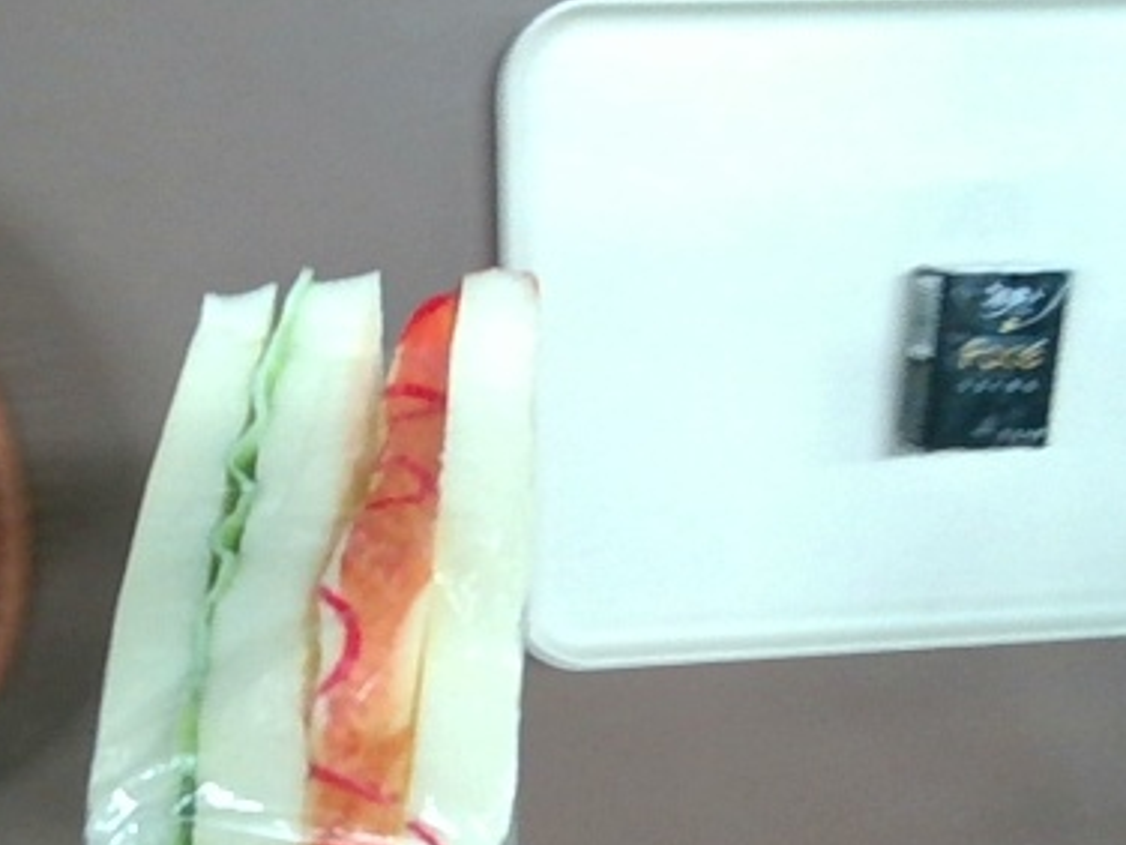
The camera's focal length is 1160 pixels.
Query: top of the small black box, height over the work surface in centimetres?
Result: roughly 2.9 centimetres
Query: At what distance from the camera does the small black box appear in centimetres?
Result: roughly 45.6 centimetres
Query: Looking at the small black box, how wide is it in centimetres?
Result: roughly 5.6 centimetres
